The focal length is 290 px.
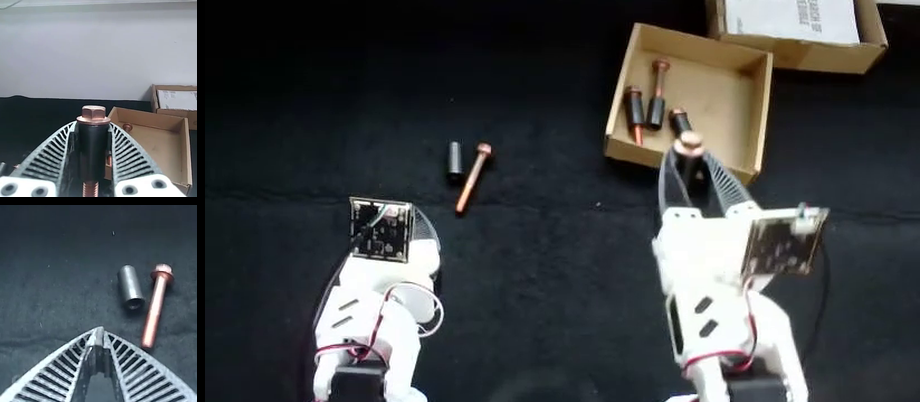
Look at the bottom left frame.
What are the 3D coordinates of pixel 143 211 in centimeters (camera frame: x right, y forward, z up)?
(5.0, 31.1, 10.2)

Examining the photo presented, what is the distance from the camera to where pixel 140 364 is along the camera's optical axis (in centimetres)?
10.3

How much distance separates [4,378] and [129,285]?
0.11 m

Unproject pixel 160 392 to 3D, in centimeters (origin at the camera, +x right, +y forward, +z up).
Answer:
(1.9, 8.8, -2.7)

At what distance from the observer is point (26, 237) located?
0.29 m

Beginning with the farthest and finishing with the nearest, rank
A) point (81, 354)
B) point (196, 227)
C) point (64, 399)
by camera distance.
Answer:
point (196, 227)
point (81, 354)
point (64, 399)

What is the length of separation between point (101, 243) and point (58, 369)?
0.20 m

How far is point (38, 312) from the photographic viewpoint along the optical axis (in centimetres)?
24.0

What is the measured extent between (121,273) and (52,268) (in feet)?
0.22

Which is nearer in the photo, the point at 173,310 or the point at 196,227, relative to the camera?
the point at 173,310

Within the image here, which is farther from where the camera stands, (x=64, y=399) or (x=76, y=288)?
(x=76, y=288)

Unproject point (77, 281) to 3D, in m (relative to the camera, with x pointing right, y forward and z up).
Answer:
(-0.018, 0.257, 0.019)

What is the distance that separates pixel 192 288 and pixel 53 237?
0.14 m

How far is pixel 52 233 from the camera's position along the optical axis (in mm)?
295

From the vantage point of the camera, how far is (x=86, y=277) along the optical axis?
0.26m

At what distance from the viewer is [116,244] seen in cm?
28.3

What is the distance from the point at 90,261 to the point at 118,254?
2.8 centimetres

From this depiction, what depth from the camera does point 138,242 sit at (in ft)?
0.93

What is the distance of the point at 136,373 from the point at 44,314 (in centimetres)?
15.3

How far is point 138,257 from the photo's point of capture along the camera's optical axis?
0.890 ft

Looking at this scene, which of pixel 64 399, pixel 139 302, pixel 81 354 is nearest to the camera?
pixel 64 399

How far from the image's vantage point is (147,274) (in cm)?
25.8

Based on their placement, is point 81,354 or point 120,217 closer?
point 81,354
